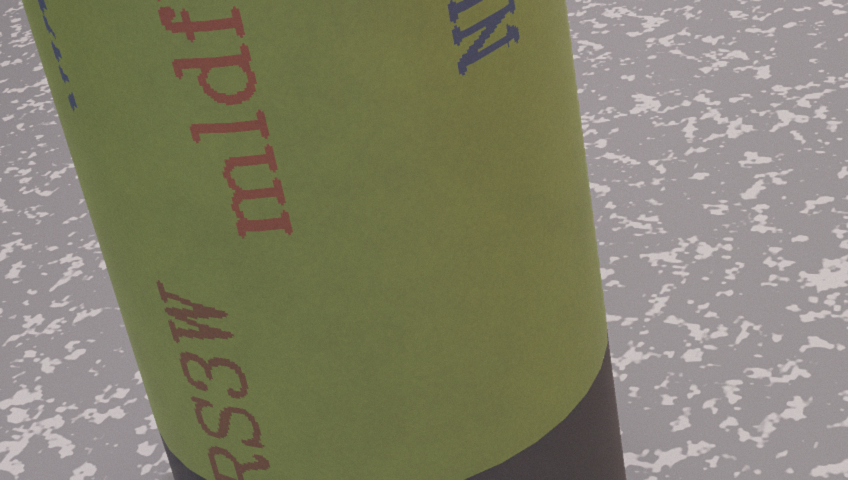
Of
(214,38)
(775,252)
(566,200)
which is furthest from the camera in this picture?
(775,252)

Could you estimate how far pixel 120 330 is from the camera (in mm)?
358

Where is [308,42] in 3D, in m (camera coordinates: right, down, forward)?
(-0.014, -0.024, 0.194)

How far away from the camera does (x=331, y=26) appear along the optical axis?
0.193 metres

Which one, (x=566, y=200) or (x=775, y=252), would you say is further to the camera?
(x=775, y=252)

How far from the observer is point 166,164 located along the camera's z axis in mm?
206

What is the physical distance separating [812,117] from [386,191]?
211 millimetres

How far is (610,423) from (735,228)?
0.108 meters

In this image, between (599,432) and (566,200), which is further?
(599,432)

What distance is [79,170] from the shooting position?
226 millimetres

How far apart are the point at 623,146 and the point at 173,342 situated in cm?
19.1

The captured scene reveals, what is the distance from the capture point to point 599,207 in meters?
0.370

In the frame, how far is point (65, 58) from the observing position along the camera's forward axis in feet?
0.683

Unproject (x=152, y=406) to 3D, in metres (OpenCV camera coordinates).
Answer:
(-0.043, 0.026, 0.250)

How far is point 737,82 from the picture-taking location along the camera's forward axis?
0.412m

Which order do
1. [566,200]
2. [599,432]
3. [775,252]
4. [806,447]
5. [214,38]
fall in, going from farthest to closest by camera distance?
[775,252], [806,447], [599,432], [566,200], [214,38]

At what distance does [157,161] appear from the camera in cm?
20.7

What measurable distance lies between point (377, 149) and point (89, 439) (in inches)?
5.77

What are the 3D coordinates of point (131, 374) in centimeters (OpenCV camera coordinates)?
(-6.3, 2.9, 34.2)

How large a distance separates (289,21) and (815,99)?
0.235 meters

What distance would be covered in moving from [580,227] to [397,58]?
50mm

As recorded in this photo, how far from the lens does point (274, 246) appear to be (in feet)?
0.684
